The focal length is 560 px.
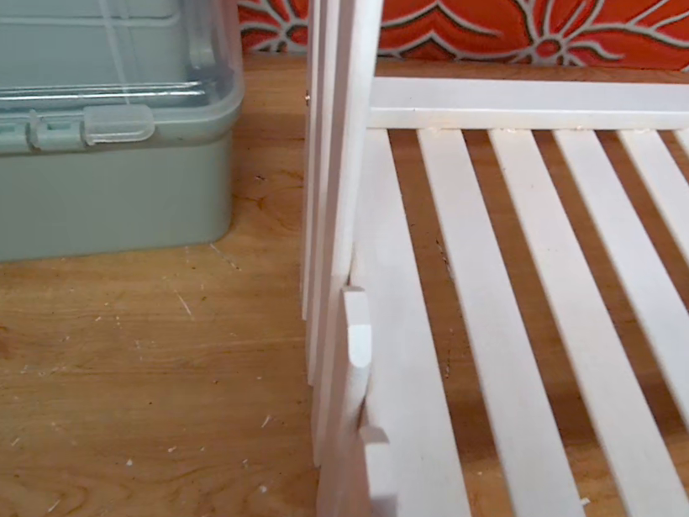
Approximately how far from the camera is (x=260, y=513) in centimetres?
26.8

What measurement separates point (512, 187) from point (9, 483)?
0.830ft

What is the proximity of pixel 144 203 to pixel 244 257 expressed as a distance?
0.069 metres

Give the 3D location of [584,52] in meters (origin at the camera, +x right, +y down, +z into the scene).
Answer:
(0.233, -0.186, 0.523)

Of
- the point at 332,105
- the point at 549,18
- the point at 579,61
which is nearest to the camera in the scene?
the point at 332,105

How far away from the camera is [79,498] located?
269 millimetres

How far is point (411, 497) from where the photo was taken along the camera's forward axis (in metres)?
0.135

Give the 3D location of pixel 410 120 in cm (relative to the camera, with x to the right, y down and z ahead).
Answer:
(2.8, -5.2, 22.6)

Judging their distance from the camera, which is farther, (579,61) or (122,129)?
(579,61)

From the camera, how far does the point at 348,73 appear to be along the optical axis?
0.118m

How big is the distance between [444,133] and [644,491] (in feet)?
0.459

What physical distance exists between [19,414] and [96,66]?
0.161 m

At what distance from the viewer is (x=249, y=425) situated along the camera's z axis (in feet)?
0.958

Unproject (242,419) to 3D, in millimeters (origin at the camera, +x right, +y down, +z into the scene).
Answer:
(-50, 76, 294)

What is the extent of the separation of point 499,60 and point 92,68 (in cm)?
38.9

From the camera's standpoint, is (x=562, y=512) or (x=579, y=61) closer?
(x=562, y=512)

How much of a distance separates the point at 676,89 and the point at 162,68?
0.231 meters

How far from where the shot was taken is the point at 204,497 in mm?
271

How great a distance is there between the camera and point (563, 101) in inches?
9.20

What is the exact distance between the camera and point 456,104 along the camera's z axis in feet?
0.743

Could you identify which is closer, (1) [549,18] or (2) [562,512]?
(2) [562,512]

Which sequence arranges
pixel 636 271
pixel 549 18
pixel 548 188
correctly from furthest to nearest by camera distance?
pixel 549 18, pixel 548 188, pixel 636 271

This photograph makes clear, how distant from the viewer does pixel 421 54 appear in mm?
511
